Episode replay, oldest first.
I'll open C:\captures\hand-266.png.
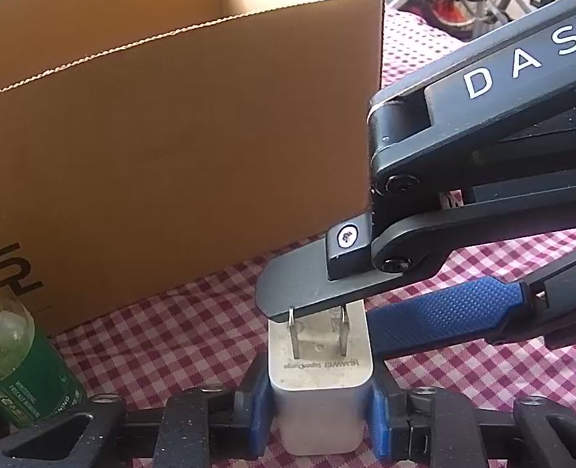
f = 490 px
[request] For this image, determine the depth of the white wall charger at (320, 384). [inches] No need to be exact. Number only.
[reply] 5
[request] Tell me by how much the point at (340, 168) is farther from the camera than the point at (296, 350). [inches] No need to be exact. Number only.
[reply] 3
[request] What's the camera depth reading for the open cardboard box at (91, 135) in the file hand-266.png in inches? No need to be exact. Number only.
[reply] 6
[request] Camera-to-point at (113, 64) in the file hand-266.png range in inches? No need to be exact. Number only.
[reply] 5
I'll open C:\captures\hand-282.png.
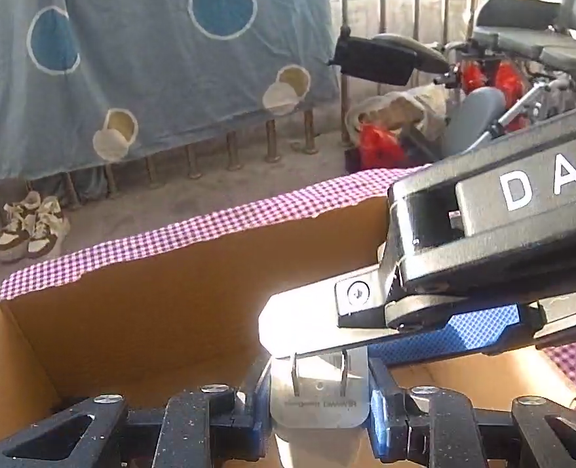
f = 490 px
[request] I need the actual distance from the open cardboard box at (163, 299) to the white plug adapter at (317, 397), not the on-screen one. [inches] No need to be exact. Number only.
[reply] 9
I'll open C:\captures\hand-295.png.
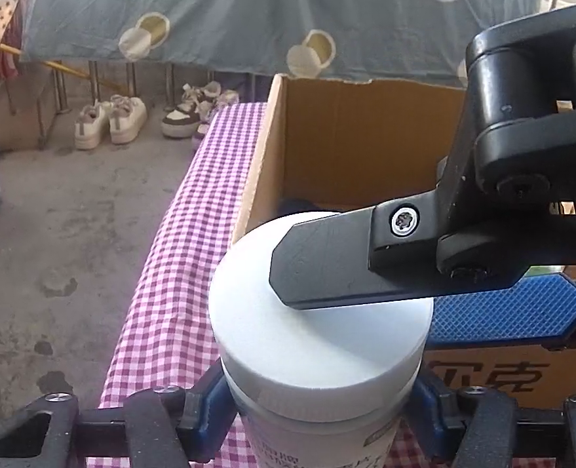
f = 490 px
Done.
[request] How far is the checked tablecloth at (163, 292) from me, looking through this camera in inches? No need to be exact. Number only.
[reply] 12
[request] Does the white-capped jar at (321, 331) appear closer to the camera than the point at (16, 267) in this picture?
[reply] yes
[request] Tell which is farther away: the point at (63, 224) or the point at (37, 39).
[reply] point at (37, 39)
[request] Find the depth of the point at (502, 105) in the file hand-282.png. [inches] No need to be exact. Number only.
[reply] 40
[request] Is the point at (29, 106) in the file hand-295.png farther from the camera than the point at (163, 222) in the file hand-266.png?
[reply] yes
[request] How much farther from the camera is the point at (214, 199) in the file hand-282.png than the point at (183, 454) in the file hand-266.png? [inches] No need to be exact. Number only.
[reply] 58
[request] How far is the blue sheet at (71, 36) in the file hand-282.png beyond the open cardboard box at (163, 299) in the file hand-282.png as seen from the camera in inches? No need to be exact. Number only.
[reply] 36
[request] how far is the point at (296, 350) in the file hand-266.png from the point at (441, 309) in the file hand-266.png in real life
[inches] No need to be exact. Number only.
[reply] 2
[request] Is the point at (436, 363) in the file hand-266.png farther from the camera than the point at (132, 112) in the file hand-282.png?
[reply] no
